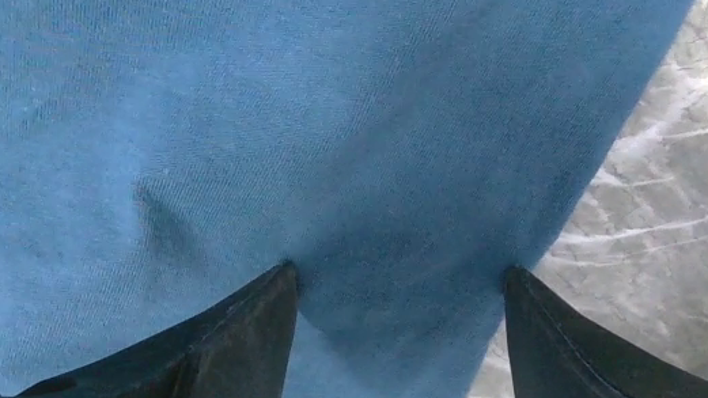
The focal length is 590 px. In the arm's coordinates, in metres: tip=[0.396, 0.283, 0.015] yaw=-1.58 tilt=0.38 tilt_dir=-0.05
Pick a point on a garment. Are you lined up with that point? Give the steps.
Garment: pixel (188, 80)
Spot straight below the gripper: (398, 275)
Offset right in the picture ≈ -0.044 m
Offset up in the picture ≈ 0.051 m
Picture right, in the arm's axes = (cos(yaw), sin(yaw)) = (cos(-1.58), sin(-1.58)) = (-0.009, -1.000)
Picture up, in the arm's axes = (-sin(yaw), cos(yaw)) = (1.000, -0.009)
Move = offset right * picture right + offset up * picture up = -0.044 * (-0.009, -1.000) + 0.051 * (1.000, -0.009) = (0.051, 0.044) m
New position = tip + move = (0.396, 0.283) + (0.051, 0.044) = (0.447, 0.327) m
Length of the move = sqrt(0.051^2 + 0.044^2) = 0.067 m
Lined up (within 0.02 m)? 0.067 >= 0.02, so no
